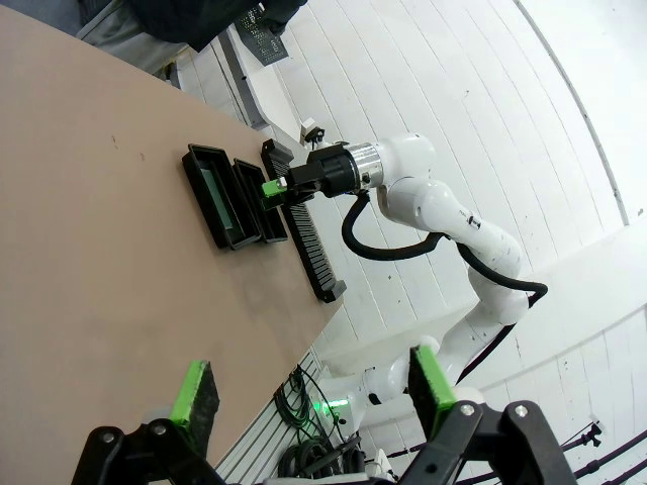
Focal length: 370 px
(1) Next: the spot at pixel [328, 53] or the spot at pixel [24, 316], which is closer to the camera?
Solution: the spot at pixel [24, 316]
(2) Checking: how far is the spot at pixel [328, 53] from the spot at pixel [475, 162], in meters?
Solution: about 1.16 metres
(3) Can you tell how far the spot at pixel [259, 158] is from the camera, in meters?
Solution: about 0.95 metres
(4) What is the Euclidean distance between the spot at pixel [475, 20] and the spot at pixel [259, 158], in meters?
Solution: about 1.94 metres
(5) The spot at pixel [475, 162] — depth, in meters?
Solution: about 1.98 metres
